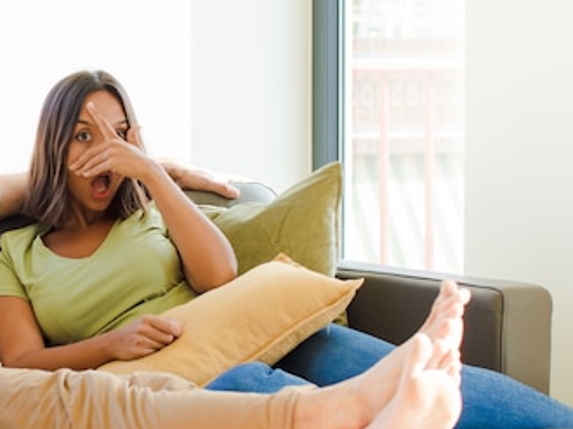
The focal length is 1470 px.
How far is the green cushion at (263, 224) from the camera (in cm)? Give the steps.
Endpoints: (201, 207), (340, 207)
Real span: about 26.7 cm
Span in the image = 340 - 201 = 139 px
Distance = focal length * real span / span in the image = 1470 * 26.7 / 139 = 282.4 cm
